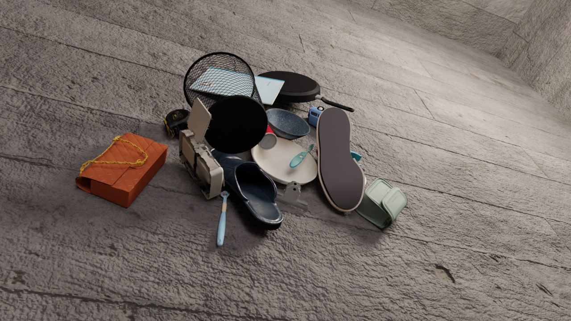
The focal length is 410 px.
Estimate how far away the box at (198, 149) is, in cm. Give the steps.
Edges: (193, 100), (214, 197)
Real size across the view ≈ 20.7 cm
Apparent size = sqrt((214 - 193)^2 + (197 - 100)^2) = 99 px
Depth = focal length * real size / apparent size = 410 * 20.7 / 99 = 85.7 cm
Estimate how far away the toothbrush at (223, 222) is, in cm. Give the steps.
Edges: (225, 190), (218, 246)
Real size across the view ≈ 11.7 cm
Apparent size = sqrt((225 - 218)^2 + (246 - 190)^2) = 56 px
Depth = focal length * real size / apparent size = 410 * 11.7 / 56 = 85.7 cm
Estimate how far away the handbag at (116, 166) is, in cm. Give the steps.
Edges: (144, 137), (96, 195)
Real size across the view ≈ 15.6 cm
Apparent size = sqrt((144 - 96)^2 + (195 - 137)^2) = 75 px
Depth = focal length * real size / apparent size = 410 * 15.6 / 75 = 85.3 cm
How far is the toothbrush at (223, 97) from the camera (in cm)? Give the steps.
Edges: (210, 97), (260, 99)
Real size across the view ≈ 15.1 cm
Apparent size = sqrt((260 - 210)^2 + (99 - 97)^2) = 50 px
Depth = focal length * real size / apparent size = 410 * 15.1 / 50 = 123.8 cm
